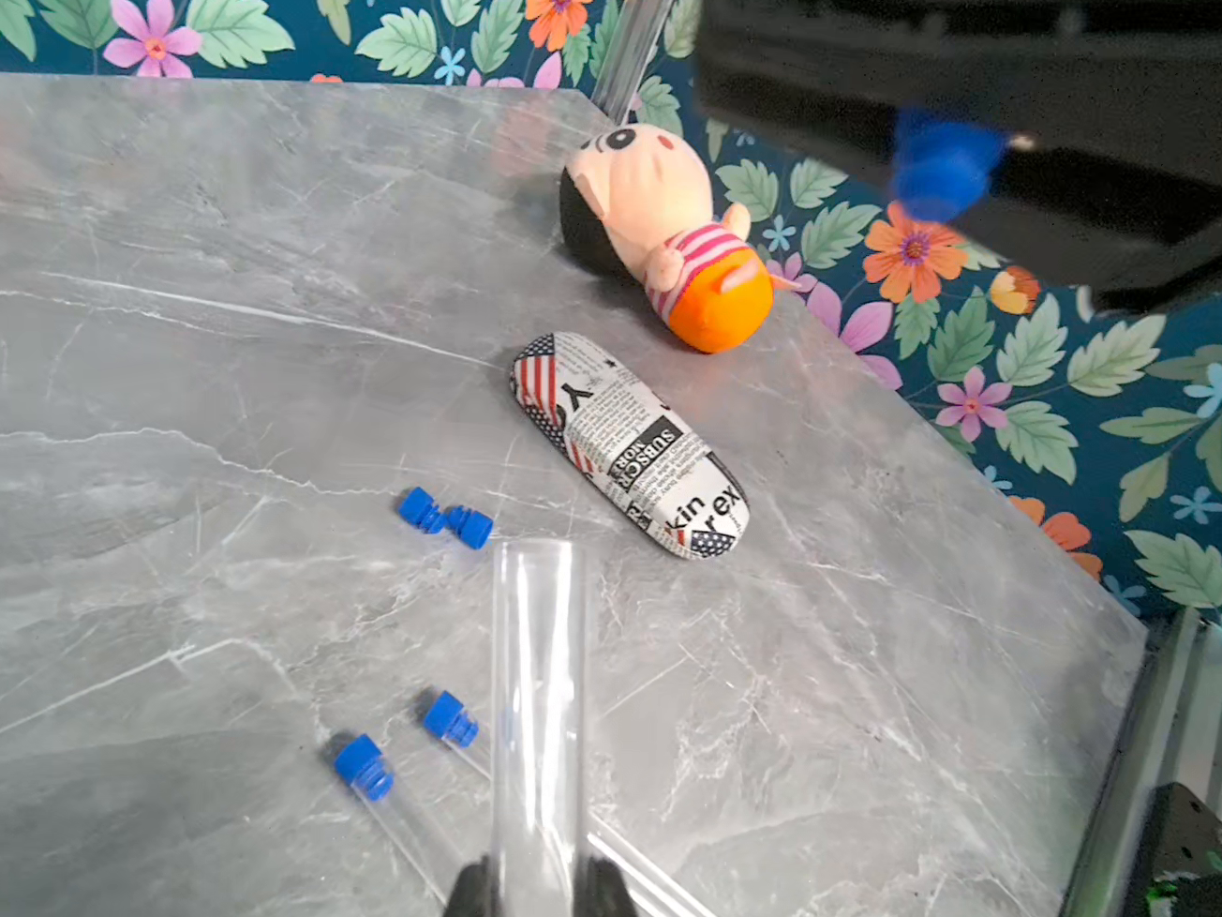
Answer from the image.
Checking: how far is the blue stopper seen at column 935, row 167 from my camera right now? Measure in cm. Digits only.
9.2

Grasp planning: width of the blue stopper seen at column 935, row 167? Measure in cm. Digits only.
1.4

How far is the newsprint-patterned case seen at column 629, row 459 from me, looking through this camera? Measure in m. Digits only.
0.337

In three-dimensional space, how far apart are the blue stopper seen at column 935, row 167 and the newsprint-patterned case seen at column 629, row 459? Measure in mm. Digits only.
246

